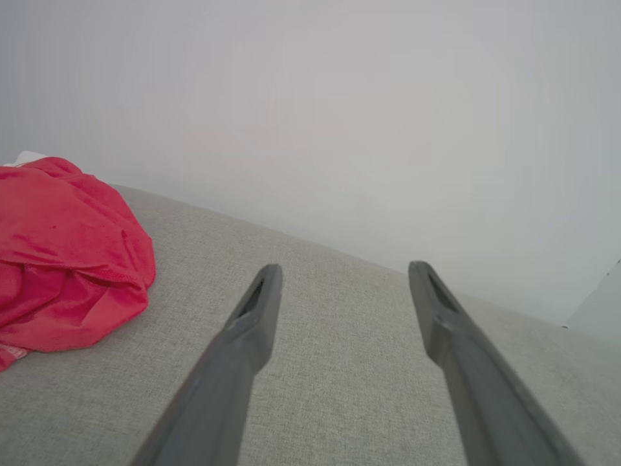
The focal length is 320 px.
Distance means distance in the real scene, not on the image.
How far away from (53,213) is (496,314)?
1.705 ft

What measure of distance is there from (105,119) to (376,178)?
0.473 metres

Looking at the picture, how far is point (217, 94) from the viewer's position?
0.526 m

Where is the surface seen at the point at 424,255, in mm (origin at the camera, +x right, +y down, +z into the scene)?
(234, 48, 636)

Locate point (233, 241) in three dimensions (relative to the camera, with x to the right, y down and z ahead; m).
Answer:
(-0.095, 0.010, 0.413)

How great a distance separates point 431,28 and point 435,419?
0.514 meters

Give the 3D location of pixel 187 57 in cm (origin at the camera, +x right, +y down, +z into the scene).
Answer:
(-19.0, -27.2, 50.5)

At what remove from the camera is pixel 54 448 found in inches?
7.29

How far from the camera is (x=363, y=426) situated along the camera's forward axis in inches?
9.24

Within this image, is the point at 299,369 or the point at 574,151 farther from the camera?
the point at 574,151

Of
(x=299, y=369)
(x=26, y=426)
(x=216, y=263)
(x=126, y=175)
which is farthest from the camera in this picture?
(x=126, y=175)

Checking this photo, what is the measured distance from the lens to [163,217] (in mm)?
422

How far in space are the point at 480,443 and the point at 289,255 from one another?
1.188 feet

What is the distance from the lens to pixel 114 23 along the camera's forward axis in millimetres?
493

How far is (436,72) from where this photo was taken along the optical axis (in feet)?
1.582

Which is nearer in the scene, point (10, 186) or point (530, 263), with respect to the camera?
point (10, 186)

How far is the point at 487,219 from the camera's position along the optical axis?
594mm

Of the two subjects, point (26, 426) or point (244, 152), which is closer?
point (26, 426)

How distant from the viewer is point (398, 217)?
0.604 m

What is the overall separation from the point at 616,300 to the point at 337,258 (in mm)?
761

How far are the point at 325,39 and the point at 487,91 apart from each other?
27.5 cm

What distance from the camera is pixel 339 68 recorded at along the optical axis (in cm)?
49.2

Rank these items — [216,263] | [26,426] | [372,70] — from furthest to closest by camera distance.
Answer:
[372,70]
[216,263]
[26,426]
